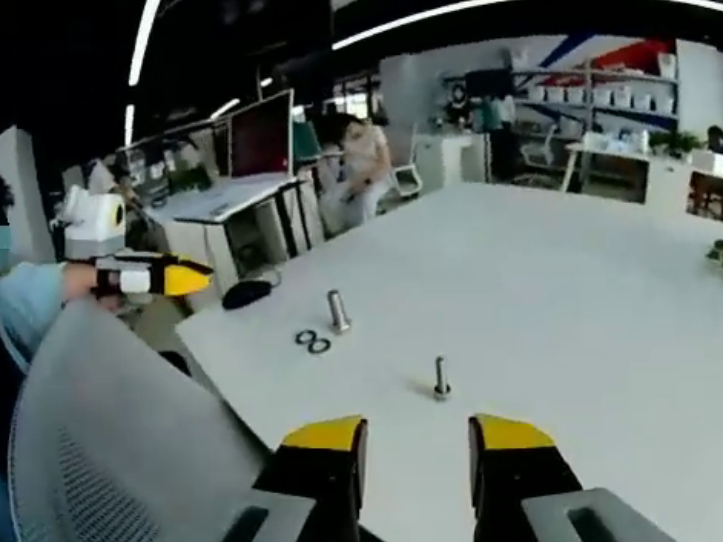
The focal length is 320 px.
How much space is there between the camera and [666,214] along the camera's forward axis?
2.237ft

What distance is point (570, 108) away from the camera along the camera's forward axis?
389.0 centimetres

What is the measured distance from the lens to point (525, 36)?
3.993 metres

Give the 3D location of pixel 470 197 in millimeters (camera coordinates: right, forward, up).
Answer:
(376, 1066, 260)

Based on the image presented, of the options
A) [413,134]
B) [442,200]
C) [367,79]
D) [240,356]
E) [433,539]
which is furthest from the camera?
[367,79]

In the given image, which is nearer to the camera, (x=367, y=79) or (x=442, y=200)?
(x=442, y=200)

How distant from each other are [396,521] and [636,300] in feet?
1.619

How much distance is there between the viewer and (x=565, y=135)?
4.007 meters

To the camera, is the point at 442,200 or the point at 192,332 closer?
the point at 192,332

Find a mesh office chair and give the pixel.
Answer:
(109,461)

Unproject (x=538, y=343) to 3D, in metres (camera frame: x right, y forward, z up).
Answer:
(0.234, 0.380, -0.098)

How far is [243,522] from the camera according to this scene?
0.052 meters

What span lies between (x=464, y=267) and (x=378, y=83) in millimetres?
6482

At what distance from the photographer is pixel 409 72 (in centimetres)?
561.2

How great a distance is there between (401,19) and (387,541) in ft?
18.615

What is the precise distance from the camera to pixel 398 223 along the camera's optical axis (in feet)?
3.001

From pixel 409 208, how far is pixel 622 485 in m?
0.968

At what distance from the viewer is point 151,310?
2.620 meters

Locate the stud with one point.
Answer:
[338, 310]

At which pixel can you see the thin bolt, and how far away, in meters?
(439, 378), 0.336 meters
